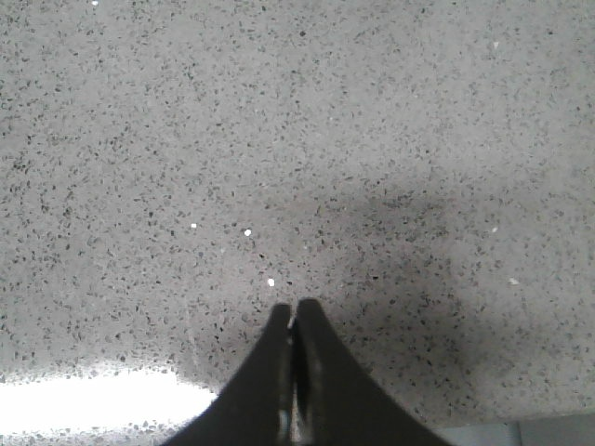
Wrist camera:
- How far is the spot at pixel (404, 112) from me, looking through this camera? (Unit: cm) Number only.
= 25.8
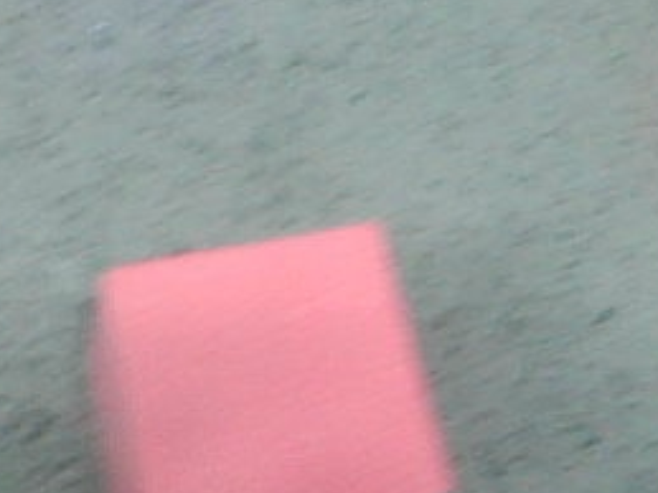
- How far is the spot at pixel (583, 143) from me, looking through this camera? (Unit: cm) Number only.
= 35.1
